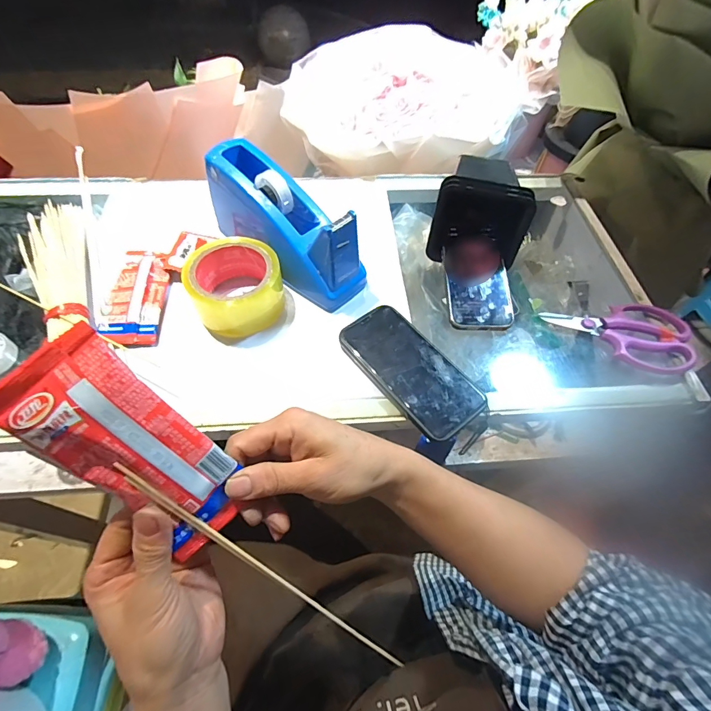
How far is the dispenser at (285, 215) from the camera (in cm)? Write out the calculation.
Edges: (205, 167), (366, 276)
True size across the view: about 23.0 cm
Size in the image = sqrt((366 - 205)^2 + (276 - 167)^2) = 194 px
Focal length: about 390 px
Distance from the camera = focal length * true size / size in the image = 390 * 23.0 / 194 = 46.2 cm
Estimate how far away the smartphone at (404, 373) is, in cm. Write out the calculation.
Edges: (358, 318), (466, 426)
True size across the view: about 16.1 cm
Size in the image = sqrt((466 - 358)^2 + (426 - 318)^2) = 153 px
Distance from the camera = focal length * true size / size in the image = 390 * 16.1 / 153 = 41.0 cm
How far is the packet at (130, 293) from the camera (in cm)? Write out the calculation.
Edges: (155, 254), (121, 345)
True size across the view: about 11.1 cm
Size in the image = sqrt((155 - 121)^2 + (345 - 254)^2) = 97 px
Distance from the camera = focal length * true size / size in the image = 390 * 11.1 / 97 = 44.6 cm
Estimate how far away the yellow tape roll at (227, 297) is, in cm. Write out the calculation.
Edges: (183, 286), (284, 286)
True size across the view: about 11.2 cm
Size in the image = 284 - 183 = 101 px
Distance from the camera = focal length * true size / size in the image = 390 * 11.2 / 101 = 43.2 cm
